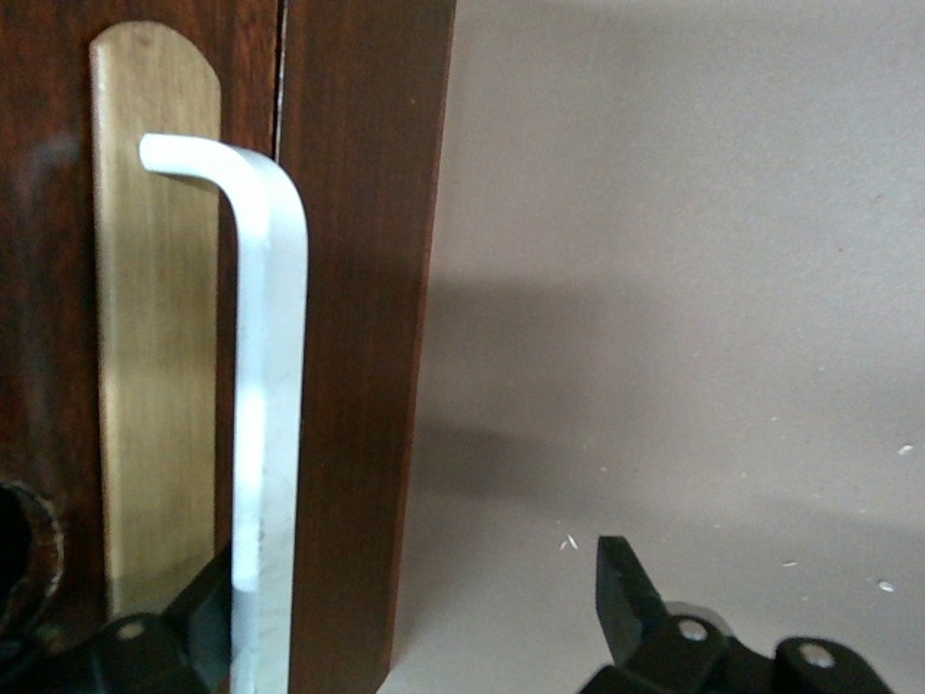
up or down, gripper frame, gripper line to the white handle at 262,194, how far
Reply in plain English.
Shift 96mm up to line up.
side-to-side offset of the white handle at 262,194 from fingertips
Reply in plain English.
Approximately 26mm left.
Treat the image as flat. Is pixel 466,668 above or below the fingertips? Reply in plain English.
Pixel 466,668 appears below the fingertips in the image.
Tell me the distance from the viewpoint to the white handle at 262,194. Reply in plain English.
I'd say 99mm.
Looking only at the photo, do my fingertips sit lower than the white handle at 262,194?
Yes.
